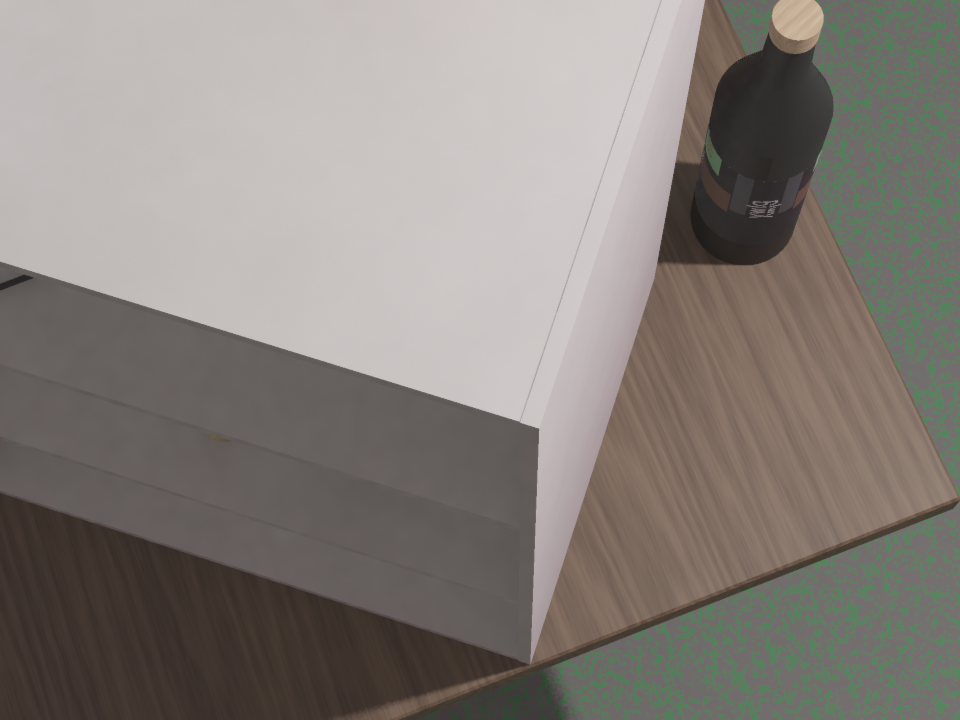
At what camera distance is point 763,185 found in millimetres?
1311

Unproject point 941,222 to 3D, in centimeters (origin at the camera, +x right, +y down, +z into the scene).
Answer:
(49.4, -14.7, 215.1)

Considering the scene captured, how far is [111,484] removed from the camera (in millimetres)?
1394

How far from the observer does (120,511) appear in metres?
1.388

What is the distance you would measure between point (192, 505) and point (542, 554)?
1.175 feet

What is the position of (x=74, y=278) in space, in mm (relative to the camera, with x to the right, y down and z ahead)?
(-173, -35, 857)

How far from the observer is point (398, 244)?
85.9 centimetres

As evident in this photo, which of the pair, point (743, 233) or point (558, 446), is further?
point (743, 233)

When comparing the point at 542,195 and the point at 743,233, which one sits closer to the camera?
the point at 542,195

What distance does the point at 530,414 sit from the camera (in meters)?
0.833

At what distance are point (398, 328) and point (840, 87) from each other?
1452mm

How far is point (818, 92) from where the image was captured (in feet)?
4.103

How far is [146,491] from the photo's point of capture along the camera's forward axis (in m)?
1.392

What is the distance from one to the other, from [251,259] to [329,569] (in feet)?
1.793

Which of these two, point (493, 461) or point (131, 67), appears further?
point (493, 461)

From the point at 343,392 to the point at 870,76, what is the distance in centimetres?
132.1

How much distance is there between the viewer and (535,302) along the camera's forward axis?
2.787 feet

